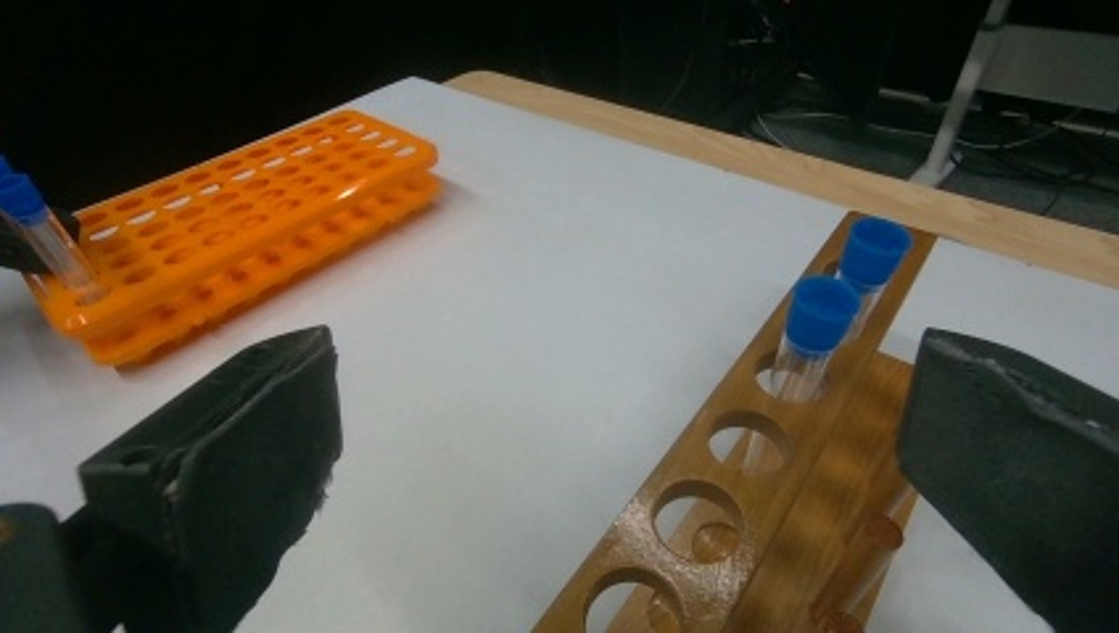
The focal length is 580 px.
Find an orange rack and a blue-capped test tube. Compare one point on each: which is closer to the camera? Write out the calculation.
Orange rack: pixel (196, 243), depth ≈ 33.2 cm
Blue-capped test tube: pixel (824, 296), depth ≈ 14.8 cm
Comparison: 14.8 < 33.2
Answer: blue-capped test tube
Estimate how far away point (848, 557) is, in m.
0.164
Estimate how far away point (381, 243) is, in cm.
40.3
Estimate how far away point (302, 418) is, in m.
0.074
